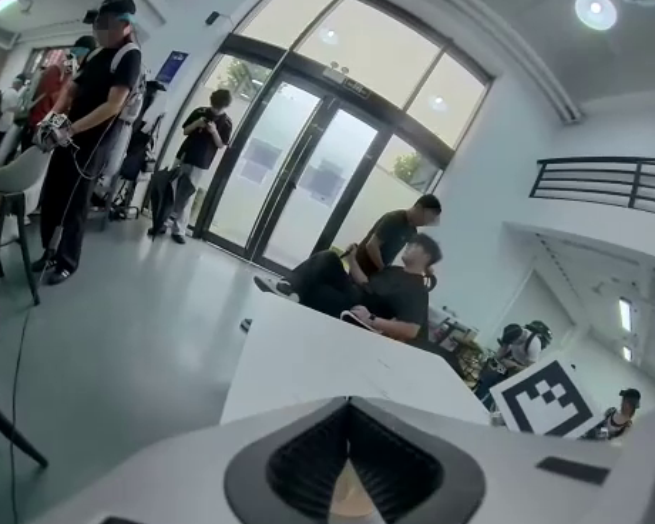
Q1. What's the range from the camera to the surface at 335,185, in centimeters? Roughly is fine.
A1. 274 centimeters

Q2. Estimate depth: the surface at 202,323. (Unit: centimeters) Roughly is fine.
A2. 142 centimeters

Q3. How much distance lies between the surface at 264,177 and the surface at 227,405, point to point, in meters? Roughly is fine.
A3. 2.83 meters

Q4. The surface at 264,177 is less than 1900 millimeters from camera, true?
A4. no

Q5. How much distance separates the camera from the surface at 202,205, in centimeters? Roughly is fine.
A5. 264 centimeters

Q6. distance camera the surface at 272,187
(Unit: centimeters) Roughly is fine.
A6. 266 centimeters

